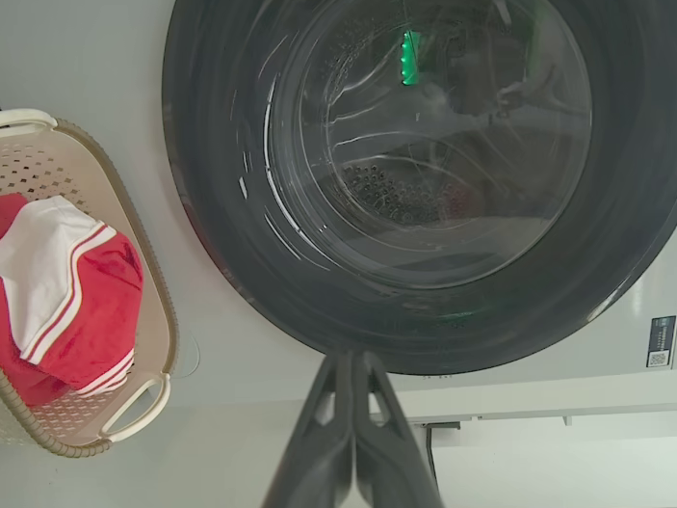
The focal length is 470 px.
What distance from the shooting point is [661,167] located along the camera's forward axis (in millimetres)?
385

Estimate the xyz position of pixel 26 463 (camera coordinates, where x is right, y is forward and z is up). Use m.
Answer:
(-0.353, 0.499, -0.235)

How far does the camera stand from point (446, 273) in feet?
1.649

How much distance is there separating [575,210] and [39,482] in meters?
0.651

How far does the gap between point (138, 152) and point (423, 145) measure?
0.295m

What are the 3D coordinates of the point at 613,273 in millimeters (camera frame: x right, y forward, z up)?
(248, 413, -17)

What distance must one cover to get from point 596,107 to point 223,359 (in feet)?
1.610

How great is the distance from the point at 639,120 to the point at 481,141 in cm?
13.5

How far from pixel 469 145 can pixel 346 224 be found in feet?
0.492

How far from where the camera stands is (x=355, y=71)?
0.486 metres

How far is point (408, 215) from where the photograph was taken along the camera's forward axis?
1.694 feet

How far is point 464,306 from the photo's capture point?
483mm

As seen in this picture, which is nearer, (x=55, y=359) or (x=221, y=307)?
(x=55, y=359)

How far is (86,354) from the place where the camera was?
41.5 cm

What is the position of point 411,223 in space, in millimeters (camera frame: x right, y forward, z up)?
(81, 517, 33)

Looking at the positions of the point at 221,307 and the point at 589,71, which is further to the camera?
the point at 221,307

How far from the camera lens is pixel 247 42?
0.434m

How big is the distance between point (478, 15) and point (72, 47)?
0.384 m

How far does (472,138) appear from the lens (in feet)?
1.563

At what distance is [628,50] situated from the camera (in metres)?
0.376
